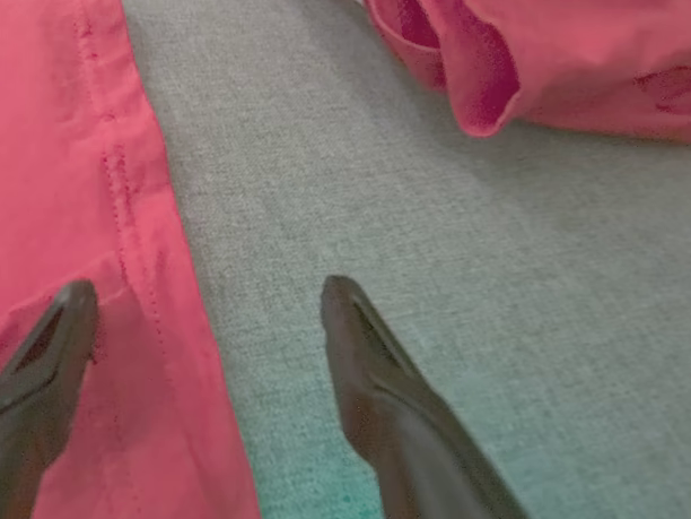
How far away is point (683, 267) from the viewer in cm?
17.8

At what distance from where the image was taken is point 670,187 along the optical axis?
0.649 ft

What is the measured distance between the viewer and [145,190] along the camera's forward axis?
137 mm

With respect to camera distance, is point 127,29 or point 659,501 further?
point 127,29

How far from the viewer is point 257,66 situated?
0.617 feet

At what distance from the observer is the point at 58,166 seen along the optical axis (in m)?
0.14

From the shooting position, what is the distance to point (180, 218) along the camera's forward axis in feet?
0.44

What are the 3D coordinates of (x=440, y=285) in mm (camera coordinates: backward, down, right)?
(-151, 6, 23)

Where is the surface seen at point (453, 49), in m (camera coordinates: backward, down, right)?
(-0.160, -0.057, 0.028)

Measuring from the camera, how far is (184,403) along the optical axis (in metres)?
0.11

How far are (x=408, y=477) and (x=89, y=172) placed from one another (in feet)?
0.36

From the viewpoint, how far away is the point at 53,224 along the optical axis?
126 mm

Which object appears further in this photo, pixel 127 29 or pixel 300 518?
pixel 127 29

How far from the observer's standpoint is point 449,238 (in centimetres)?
16.1

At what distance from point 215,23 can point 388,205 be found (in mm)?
100

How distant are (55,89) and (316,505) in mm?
133

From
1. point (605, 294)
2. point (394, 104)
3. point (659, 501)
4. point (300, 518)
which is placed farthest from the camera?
point (394, 104)

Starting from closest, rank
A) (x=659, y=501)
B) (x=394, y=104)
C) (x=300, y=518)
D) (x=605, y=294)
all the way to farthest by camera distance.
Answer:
1. (x=300, y=518)
2. (x=659, y=501)
3. (x=605, y=294)
4. (x=394, y=104)

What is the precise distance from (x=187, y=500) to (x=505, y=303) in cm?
9.3

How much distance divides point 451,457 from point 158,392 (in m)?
0.06

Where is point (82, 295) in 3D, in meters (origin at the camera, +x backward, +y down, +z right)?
(-0.090, 0.007, -0.046)

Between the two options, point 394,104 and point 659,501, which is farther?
point 394,104

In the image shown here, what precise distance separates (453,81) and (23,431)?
0.14 m
